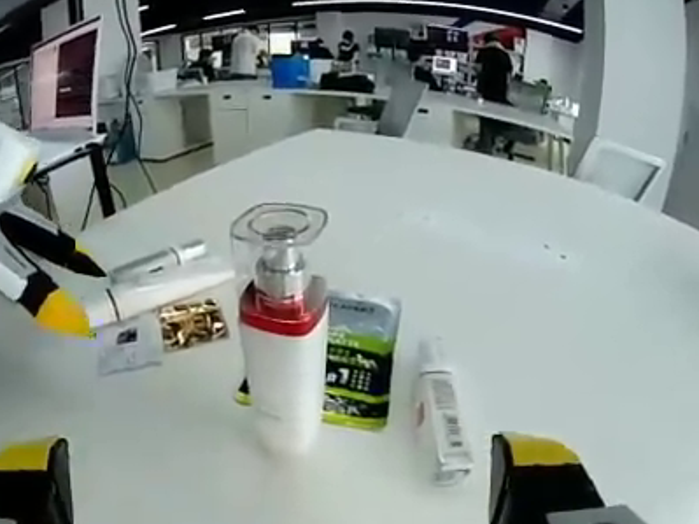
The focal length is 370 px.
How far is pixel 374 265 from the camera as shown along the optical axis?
453 mm

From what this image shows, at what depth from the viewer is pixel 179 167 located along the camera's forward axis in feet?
10.498

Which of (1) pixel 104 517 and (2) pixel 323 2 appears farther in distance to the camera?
(2) pixel 323 2

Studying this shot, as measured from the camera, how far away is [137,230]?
505mm

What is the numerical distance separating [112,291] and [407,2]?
6.175m

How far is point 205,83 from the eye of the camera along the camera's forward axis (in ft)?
11.280

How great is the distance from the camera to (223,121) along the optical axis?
109.16 inches

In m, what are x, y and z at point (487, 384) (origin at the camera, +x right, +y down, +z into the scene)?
(0.124, 0.103, 0.296)

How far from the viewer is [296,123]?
264.0 cm

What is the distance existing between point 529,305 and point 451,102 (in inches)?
90.56

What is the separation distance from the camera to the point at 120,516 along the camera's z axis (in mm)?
162

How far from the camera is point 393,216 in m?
0.582

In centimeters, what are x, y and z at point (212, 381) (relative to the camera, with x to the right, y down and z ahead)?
(-11.0, 9.8, 27.7)

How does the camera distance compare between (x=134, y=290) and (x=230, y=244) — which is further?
(x=230, y=244)

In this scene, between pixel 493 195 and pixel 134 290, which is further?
pixel 493 195

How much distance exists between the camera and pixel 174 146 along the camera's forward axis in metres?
3.367

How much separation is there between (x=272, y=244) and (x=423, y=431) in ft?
0.578

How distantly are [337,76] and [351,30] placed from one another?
3.397m

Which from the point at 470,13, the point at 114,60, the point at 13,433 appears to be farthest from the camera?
the point at 470,13

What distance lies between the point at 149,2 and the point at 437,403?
6080 millimetres

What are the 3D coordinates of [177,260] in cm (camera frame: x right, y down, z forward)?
(-19.7, -0.3, 39.5)

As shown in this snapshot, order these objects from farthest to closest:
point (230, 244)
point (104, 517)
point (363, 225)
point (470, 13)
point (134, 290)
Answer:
1. point (470, 13)
2. point (363, 225)
3. point (230, 244)
4. point (134, 290)
5. point (104, 517)

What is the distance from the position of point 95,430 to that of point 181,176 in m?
3.139
